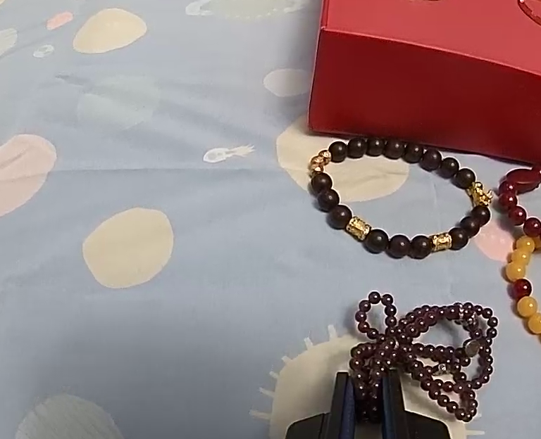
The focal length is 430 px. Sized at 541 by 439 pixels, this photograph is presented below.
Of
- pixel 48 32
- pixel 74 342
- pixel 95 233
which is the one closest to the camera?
pixel 74 342

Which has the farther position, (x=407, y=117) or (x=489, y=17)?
(x=489, y=17)

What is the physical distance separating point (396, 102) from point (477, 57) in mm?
36

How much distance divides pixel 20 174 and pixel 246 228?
110mm

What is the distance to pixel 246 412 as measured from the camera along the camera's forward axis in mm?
118

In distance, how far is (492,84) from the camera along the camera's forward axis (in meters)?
0.141

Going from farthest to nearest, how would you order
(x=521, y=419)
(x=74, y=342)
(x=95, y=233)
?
(x=95, y=233)
(x=74, y=342)
(x=521, y=419)

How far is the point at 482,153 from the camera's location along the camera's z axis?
0.171m

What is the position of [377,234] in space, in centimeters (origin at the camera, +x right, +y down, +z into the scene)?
(3.6, 0.5, 14.5)

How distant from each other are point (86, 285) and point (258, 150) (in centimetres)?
8.3

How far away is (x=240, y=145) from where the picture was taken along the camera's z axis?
0.176 m

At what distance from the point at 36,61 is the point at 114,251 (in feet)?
0.508

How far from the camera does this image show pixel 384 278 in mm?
141

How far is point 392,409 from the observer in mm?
94

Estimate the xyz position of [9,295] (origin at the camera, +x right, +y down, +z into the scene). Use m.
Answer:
(-0.100, 0.024, 0.141)

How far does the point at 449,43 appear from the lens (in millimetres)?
225

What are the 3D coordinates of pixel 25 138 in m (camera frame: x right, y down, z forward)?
(-0.121, -0.042, 0.185)

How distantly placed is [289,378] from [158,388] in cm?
4.1

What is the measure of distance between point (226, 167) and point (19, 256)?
0.295 feet

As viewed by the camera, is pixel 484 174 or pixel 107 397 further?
pixel 484 174

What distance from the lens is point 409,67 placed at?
143 mm

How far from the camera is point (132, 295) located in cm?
14.0

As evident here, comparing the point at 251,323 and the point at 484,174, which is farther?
the point at 484,174
